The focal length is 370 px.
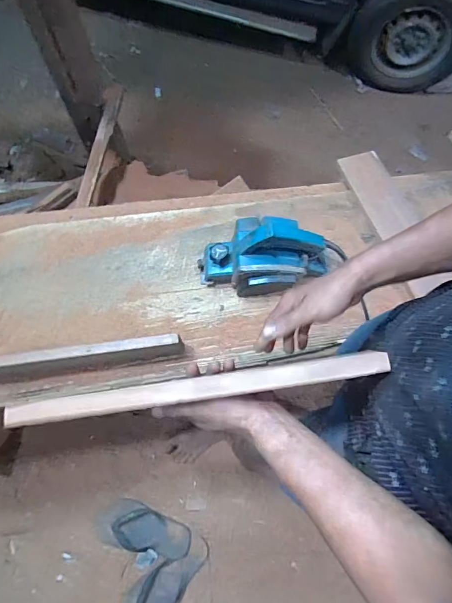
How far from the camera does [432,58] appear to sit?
1.88 metres

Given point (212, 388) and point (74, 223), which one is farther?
point (74, 223)

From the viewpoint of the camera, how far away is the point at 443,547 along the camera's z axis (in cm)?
34.5

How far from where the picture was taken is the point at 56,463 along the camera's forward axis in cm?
130.7

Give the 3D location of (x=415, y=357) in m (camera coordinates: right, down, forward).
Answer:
(0.195, 0.056, 0.375)

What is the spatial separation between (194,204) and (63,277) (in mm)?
326

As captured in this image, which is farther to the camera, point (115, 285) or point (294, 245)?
point (115, 285)

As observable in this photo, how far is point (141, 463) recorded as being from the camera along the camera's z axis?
1296 millimetres

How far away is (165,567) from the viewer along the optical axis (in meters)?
1.19

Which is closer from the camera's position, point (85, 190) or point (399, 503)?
point (399, 503)

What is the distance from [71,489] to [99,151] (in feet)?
3.41

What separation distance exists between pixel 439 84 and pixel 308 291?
2400 mm

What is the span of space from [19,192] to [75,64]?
0.69 metres

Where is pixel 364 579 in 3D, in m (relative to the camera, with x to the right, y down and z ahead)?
(0.124, 0.242, 0.352)

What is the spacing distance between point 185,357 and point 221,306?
0.404ft

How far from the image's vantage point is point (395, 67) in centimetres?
192.7

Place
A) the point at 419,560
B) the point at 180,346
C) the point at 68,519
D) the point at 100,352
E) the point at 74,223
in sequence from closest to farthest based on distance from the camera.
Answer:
1. the point at 419,560
2. the point at 100,352
3. the point at 180,346
4. the point at 74,223
5. the point at 68,519

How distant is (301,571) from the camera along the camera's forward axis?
1197 millimetres

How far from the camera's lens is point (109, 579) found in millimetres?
1216

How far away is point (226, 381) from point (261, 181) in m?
1.81

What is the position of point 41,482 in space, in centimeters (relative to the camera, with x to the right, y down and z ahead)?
(-56.1, 54.7, 129.6)

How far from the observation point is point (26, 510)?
50.24 inches

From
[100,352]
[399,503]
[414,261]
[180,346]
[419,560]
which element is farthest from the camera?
[180,346]
